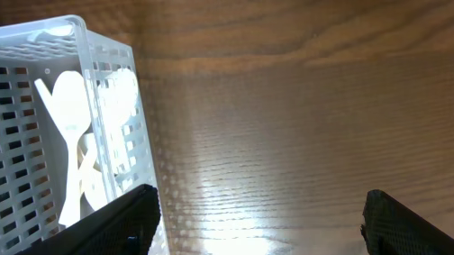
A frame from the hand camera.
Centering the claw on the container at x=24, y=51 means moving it 20 centimeters left and 1 centimeter up.
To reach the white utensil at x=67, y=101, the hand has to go left.
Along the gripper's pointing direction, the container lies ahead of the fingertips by 17 centimeters.
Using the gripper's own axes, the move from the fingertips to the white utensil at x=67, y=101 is 18 centimeters left, 4 centimeters down and 17 centimeters forward.
